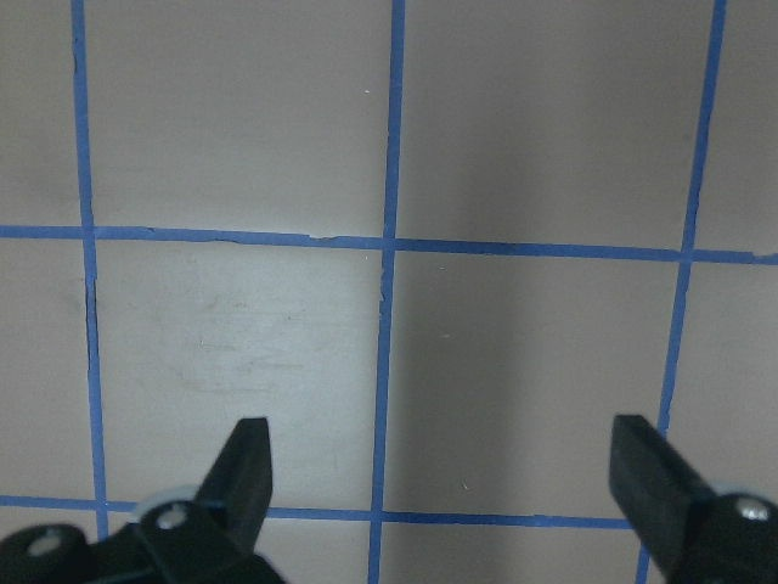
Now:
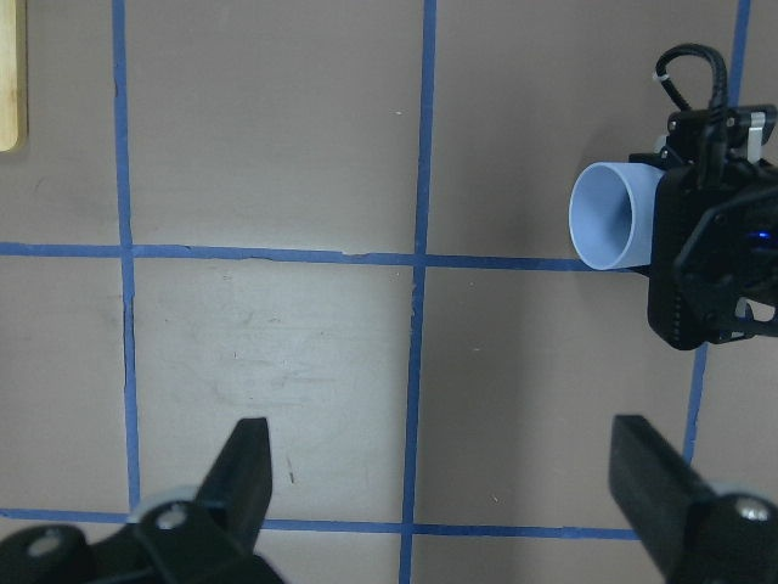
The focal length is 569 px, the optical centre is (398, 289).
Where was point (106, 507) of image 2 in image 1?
[69, 494]
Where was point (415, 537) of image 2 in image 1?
[384, 525]
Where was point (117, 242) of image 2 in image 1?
[78, 223]
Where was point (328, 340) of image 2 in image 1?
[296, 325]
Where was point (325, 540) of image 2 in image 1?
[293, 528]
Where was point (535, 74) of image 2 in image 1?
[508, 53]
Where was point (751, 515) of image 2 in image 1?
on the gripper
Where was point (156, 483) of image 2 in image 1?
[121, 470]
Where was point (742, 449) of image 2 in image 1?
[716, 438]
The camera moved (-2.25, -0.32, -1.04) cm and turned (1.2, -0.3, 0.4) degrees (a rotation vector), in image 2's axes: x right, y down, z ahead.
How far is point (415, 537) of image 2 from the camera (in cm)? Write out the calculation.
In image 1: (384, 525)
Lens distortion: small
With the camera's turn undone = (384, 525) rotated by (-1.2, 0.3, -0.4) degrees = (389, 539)
Parallax in x = 389 - 415 = -26 px
Pixels from centre = 389 - 398 = -9 px
Depth = (focal length * move right - pixels from centre * move ahead) / parallax = (569 * (-2.25) - (-9) * (-1.04)) / (-26) = (-1280.25 - 9.36) / (-26) = -1289.61 / (-26) = 49.6 cm
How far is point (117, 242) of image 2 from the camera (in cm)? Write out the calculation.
In image 1: (78, 223)
Lens distortion: small
With the camera's turn undone = (78, 223) rotated by (-1.2, 0.3, -0.4) degrees = (82, 237)
Parallax in x = 82 - 117 = -35 px
Pixels from centre = 82 - 398 = -316 px
Depth = (focal length * move right - pixels from centre * move ahead) / parallax = (569 * (-2.25) - (-316) * (-1.04)) / (-35) = (-1280.25 - 328.64) / (-35) = -1608.89 / (-35) = 46.0 cm
